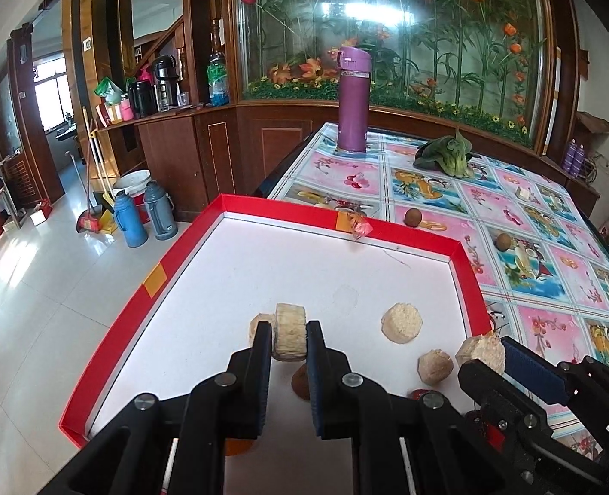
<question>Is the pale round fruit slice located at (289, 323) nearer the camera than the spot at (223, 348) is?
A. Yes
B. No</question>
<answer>A</answer>
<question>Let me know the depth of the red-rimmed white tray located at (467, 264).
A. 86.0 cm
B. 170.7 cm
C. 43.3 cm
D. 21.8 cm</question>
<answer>D</answer>
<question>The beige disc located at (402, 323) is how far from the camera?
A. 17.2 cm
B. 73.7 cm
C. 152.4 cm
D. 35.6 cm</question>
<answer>A</answer>
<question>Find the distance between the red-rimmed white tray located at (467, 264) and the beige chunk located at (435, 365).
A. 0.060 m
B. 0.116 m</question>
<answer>B</answer>
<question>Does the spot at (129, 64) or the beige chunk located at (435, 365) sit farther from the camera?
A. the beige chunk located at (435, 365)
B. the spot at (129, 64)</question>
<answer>B</answer>
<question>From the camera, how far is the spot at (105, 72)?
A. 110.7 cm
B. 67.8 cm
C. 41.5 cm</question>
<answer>A</answer>
